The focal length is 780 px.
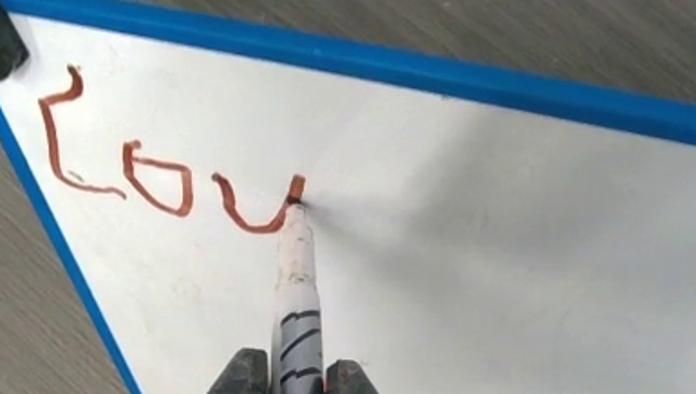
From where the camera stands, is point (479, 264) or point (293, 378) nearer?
point (293, 378)

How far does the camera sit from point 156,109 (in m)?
0.181

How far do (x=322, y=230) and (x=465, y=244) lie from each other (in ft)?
0.116

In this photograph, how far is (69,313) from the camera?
1.186 feet

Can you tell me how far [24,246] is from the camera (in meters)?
0.367

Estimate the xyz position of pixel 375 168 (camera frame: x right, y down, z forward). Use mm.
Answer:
(6, -6, 171)

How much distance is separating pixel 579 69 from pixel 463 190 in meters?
0.169

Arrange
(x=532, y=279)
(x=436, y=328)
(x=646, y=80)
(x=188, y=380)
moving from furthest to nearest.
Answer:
(x=646, y=80) > (x=188, y=380) > (x=436, y=328) > (x=532, y=279)

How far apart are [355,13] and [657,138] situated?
210 millimetres

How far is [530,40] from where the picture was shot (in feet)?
1.051

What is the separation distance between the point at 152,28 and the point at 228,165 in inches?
1.49

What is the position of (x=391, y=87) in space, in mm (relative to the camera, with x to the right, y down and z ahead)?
(8, -21, 154)

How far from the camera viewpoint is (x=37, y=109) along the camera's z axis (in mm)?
196

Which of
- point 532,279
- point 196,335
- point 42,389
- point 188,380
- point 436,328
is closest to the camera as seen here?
point 532,279

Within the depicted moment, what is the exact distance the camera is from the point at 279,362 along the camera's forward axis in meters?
0.138

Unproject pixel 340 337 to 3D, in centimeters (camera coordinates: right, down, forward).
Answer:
(-0.2, 4.1, 22.8)

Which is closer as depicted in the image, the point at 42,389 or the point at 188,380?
the point at 188,380

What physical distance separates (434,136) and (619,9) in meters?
0.187

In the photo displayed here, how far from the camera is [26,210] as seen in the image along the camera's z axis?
0.367m

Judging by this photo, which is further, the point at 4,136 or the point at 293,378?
the point at 4,136

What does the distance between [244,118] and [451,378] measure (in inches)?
3.97

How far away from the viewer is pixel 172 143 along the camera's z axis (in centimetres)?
18.7

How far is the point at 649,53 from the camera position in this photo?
0.311m
